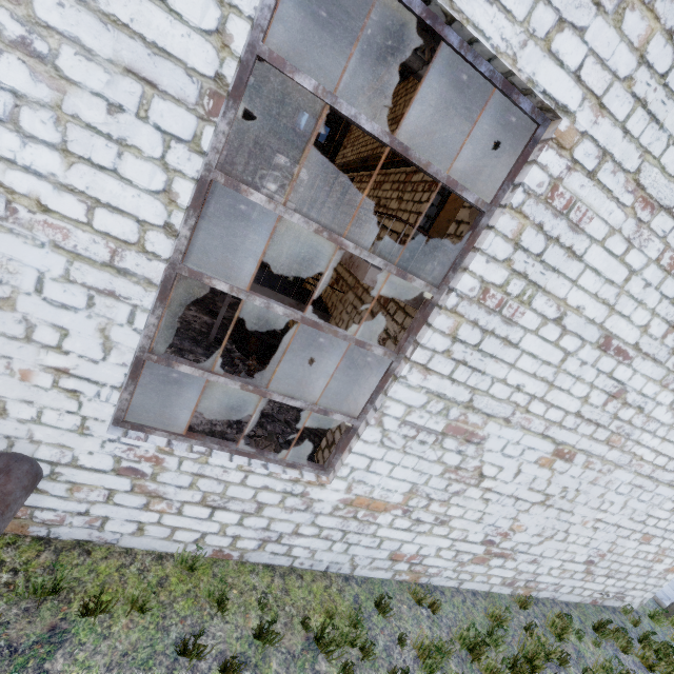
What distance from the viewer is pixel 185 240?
3291 millimetres

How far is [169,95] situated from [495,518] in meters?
7.42

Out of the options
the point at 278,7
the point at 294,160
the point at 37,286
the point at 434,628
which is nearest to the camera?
the point at 37,286

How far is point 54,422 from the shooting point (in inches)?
143

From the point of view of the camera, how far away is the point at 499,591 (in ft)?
23.3

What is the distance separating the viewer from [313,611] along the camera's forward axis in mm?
4984

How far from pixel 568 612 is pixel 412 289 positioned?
27.7 ft

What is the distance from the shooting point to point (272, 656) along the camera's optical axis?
168 inches

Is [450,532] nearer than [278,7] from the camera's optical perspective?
Yes

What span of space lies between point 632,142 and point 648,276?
5.84 feet

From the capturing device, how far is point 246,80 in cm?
289

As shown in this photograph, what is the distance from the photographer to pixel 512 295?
414 cm

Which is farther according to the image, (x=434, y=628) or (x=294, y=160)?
(x=294, y=160)

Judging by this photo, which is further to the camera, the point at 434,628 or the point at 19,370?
the point at 434,628

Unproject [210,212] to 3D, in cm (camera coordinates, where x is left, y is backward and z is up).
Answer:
(733, -1947, 721)

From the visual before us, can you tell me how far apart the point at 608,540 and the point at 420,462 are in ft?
18.3

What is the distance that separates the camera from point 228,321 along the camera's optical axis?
11633 millimetres

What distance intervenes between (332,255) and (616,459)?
9660mm

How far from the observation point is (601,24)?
10.2ft

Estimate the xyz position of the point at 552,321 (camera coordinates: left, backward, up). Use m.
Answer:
(-2.83, -4.43, 0.20)

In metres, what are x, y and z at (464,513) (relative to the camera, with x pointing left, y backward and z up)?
(-2.19, -5.76, -3.01)

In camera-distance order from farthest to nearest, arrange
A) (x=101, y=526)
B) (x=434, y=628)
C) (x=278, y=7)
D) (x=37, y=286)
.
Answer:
(x=278, y=7) → (x=434, y=628) → (x=101, y=526) → (x=37, y=286)

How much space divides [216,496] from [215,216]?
18509 millimetres
